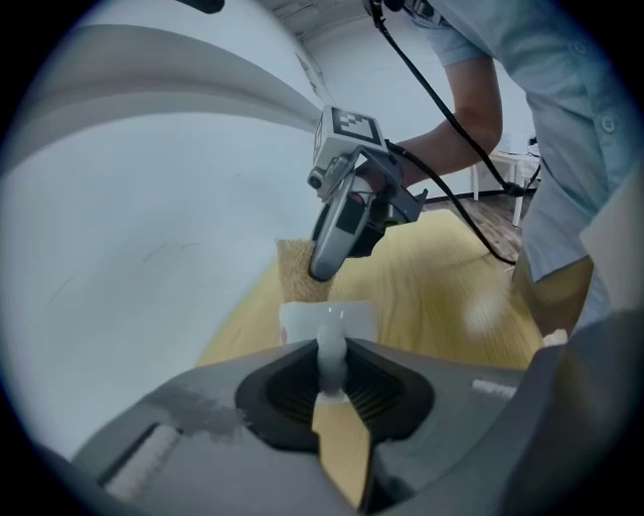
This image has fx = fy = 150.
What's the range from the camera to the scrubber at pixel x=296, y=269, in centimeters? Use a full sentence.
Seen from the camera, the scrubber at pixel x=296, y=269 lies at a depth of 14.2 cm.
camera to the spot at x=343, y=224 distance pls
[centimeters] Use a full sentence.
The spot at x=343, y=224 appears at a camera distance of 13.4 cm.
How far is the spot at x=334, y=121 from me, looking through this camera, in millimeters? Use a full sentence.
The distance from the camera to the spot at x=334, y=121 is 123 mm.
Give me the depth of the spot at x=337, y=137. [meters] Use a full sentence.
The estimated depth of the spot at x=337, y=137 from the camera is 0.119 m.
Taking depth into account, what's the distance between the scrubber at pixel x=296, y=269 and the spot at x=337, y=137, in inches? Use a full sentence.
The real-world distance between the scrubber at pixel x=296, y=269 and the spot at x=337, y=137 is approximately 5.2 in.
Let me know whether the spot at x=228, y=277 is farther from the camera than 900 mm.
no
